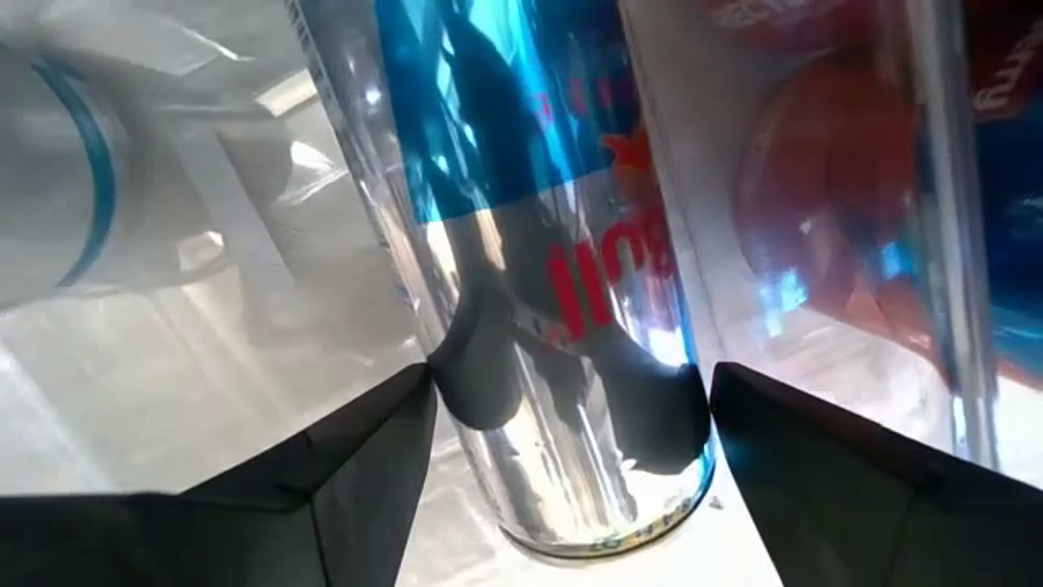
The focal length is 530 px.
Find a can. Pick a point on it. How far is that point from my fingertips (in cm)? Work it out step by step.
Where the fingertips would meet: at (582, 386), depth ≈ 10.9 cm
Can: at (479, 90), depth ≈ 7.3 cm
Forward = object depth − fingertip depth = 7.3 − 10.9 = -3.6 cm
Right of the fingertips ≈ -1.8 cm
Down from the fingertips ≈ -4.7 cm
Straight-line distance = √(forward² + right² + down²) = √((-3.6)² + (-1.8)² + (-4.7)²) = 6.2 cm
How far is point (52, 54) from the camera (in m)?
0.10
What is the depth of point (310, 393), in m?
0.13
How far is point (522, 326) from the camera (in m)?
0.08
